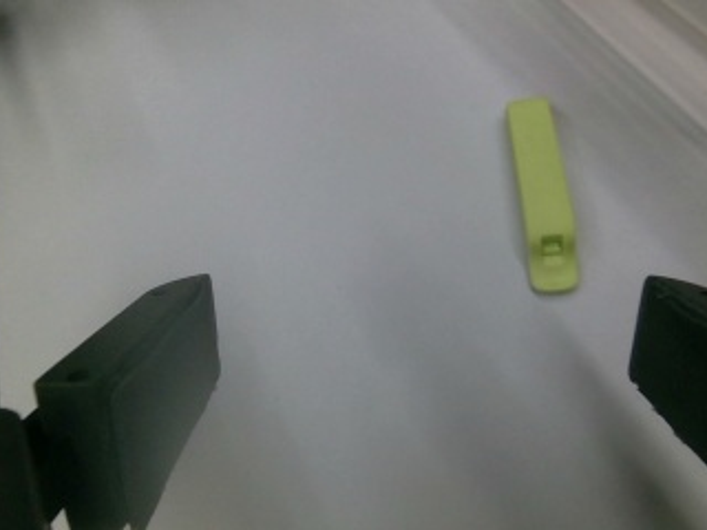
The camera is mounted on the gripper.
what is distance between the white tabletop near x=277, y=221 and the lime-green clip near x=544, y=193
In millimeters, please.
The vector from the white tabletop near x=277, y=221 to the lime-green clip near x=544, y=193 has a length of 90 millimeters.

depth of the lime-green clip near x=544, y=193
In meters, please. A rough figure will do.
From where the picture was taken, the lime-green clip near x=544, y=193 is about 0.14 meters away.

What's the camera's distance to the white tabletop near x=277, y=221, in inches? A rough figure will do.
In this image, the depth of the white tabletop near x=277, y=221 is roughly 7 inches.

